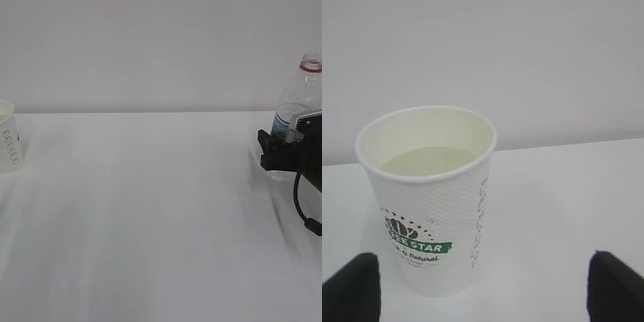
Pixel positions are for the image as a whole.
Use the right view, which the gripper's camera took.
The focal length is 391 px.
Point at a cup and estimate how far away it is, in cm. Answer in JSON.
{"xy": [429, 208], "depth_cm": 21.5}
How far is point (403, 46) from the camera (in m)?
0.360
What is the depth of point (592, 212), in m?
0.351
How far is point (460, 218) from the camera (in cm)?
23.1
